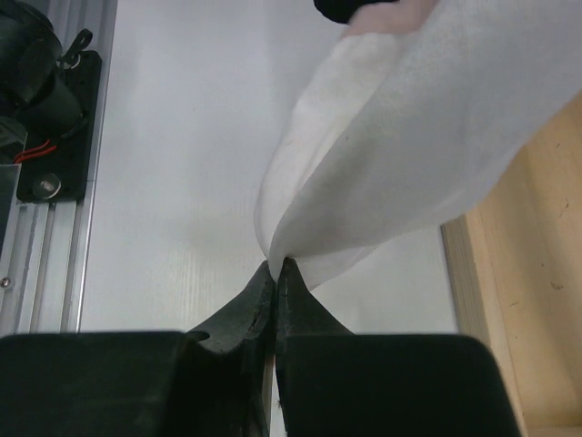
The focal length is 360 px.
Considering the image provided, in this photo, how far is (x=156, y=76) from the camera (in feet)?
1.45

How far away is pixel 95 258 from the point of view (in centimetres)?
36.8

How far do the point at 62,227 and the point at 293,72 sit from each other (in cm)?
31.6

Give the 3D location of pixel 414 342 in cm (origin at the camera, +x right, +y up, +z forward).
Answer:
(1.1, -1.1, 3.3)

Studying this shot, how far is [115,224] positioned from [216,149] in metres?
0.14

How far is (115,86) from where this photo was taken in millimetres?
438

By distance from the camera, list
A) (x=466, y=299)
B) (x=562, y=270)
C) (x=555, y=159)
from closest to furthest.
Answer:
(x=466, y=299)
(x=562, y=270)
(x=555, y=159)

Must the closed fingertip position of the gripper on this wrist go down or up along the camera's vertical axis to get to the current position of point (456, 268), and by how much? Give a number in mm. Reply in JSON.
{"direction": "down", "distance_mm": 26}

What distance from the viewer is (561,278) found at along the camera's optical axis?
35.2cm

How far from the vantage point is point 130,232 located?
0.38m

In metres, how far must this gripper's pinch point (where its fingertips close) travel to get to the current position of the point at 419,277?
0.25

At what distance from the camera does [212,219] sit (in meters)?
0.38

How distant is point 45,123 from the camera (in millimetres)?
372

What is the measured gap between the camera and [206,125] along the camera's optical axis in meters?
0.42

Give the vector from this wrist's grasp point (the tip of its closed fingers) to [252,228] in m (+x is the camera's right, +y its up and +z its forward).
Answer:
(-0.037, 0.012, 0.228)

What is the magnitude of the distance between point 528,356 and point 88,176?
0.48 m

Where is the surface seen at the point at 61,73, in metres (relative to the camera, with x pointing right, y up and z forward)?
(-0.275, 0.175, 0.422)

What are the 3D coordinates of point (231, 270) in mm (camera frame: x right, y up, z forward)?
(-62, -50, 362)

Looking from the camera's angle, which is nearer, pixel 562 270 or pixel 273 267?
pixel 273 267

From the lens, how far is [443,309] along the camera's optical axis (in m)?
0.35

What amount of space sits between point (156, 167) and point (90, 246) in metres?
0.11

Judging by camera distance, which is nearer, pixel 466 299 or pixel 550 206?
pixel 466 299

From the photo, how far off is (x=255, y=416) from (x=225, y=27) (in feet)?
1.64

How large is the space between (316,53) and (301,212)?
1.258 feet

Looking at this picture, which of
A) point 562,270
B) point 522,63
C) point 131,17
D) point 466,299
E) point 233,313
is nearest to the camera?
point 233,313

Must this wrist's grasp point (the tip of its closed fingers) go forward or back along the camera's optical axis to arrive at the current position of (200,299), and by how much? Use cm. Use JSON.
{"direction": "forward", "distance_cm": 20.4}

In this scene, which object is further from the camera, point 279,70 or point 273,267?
point 279,70
